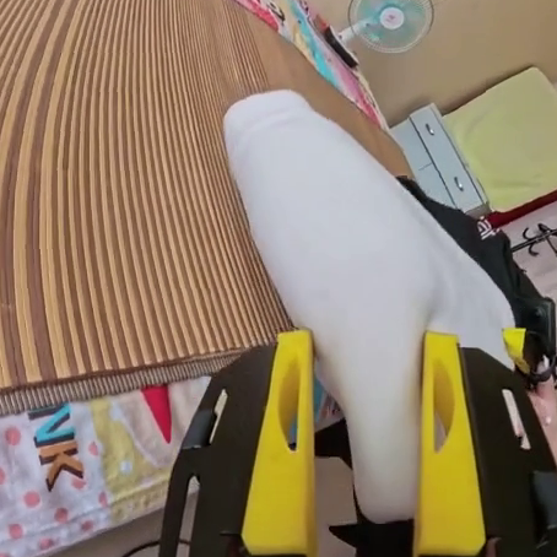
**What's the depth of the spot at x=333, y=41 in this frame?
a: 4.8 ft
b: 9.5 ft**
a: 4.8 ft

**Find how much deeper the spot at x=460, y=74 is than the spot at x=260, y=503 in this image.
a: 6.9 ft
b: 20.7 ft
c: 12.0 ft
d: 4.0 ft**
a: 6.9 ft

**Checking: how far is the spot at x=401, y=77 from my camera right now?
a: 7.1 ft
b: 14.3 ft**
a: 7.1 ft

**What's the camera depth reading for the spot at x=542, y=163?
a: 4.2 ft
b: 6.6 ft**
b: 6.6 ft

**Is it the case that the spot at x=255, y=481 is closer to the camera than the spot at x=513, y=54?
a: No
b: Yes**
b: Yes

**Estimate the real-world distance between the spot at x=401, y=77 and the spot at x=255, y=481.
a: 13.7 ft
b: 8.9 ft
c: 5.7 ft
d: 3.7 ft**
b: 8.9 ft

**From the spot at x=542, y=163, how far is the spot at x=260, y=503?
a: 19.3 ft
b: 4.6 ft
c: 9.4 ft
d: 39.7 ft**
c: 9.4 ft

